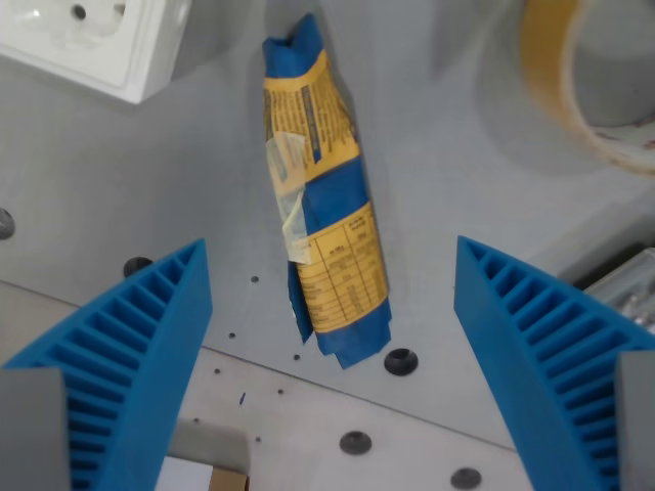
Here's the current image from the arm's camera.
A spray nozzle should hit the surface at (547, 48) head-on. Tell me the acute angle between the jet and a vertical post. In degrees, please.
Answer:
89 deg
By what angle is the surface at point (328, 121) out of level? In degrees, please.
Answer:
38 deg
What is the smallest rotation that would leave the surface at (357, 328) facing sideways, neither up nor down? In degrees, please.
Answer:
68 deg
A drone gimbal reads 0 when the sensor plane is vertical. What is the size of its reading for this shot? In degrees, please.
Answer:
65 deg
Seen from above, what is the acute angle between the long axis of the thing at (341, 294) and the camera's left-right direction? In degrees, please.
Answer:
78 deg
